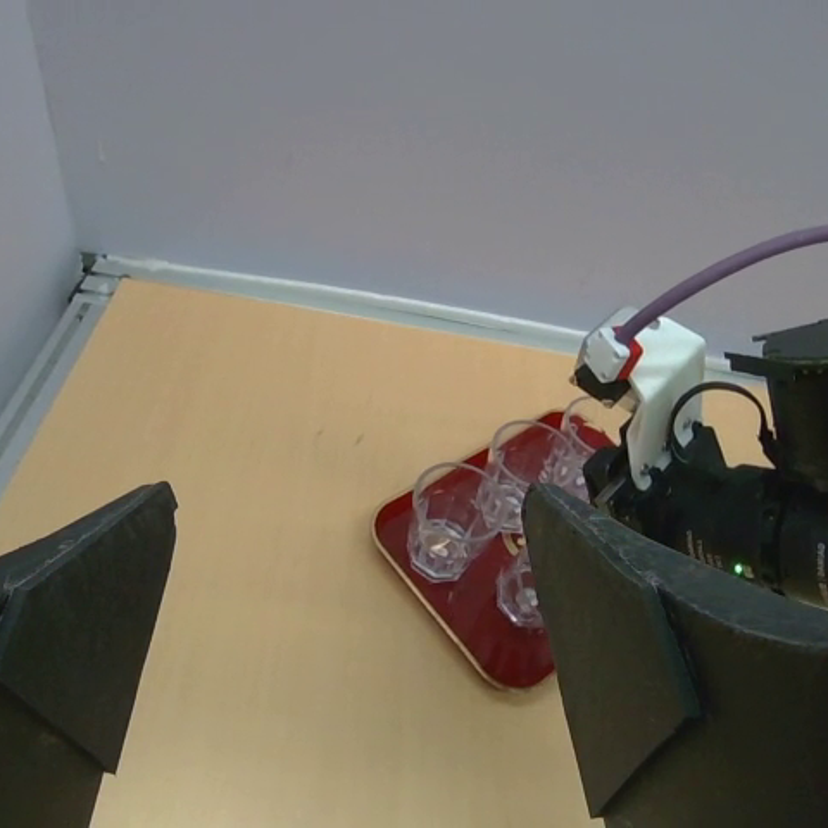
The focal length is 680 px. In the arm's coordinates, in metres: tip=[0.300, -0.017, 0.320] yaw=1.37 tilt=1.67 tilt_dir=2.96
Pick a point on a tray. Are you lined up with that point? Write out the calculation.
Tray: pixel (511, 656)
Spot straight below the gripper: below the image
Error right in the image ≈ 0.142 m
Error up in the image ≈ 0.113 m
Image right, in the arm's axes = (cos(yaw), sin(yaw)) = (cos(1.37), sin(1.37)) = (0.199, 0.980)
Image up, in the arm's axes = (-sin(yaw), cos(yaw)) = (-0.980, 0.199)
Move = error right * image right + error up * image up = 0.142 * (0.199, 0.980) + 0.113 * (-0.980, 0.199) = (-0.082, 0.162) m
Goal = tip + move = (0.300, -0.017) + (-0.082, 0.162) = (0.218, 0.145) m
Distance to move = sqrt((-0.082)^2 + 0.162^2) = 0.182 m
Lined up (within 0.02 m)? 0.182 >= 0.02, so no
